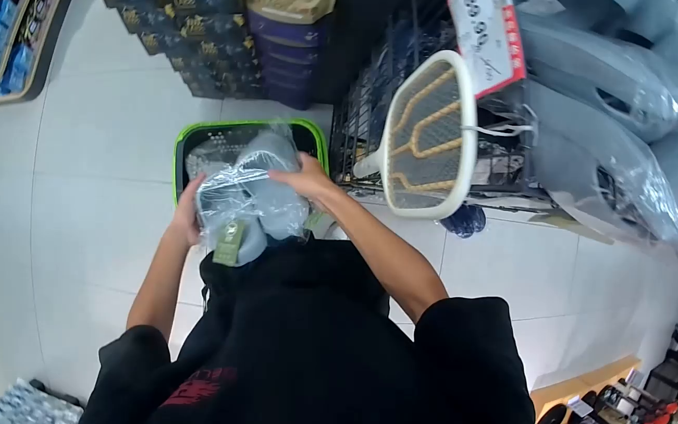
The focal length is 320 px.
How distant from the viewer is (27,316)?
4.341 feet

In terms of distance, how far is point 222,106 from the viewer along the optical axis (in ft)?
4.741

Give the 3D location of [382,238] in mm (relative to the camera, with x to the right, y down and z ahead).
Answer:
(65, 39, 478)

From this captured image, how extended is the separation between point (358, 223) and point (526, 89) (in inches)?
12.68

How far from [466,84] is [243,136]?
51.2cm

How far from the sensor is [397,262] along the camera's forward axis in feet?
1.506

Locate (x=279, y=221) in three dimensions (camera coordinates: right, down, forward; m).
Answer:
(-0.097, 0.016, 0.520)

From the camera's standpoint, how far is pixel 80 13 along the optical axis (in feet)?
3.959

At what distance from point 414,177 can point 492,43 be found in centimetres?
39.5

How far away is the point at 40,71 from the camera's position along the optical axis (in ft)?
3.841

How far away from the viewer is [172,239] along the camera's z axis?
517mm

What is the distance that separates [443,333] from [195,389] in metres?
0.271

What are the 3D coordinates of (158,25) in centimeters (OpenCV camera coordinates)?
(-41.7, -46.4, 59.1)

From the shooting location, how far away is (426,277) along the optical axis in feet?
1.471

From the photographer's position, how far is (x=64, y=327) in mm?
1363

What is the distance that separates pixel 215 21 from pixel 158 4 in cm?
14.7

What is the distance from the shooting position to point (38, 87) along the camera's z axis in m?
1.207
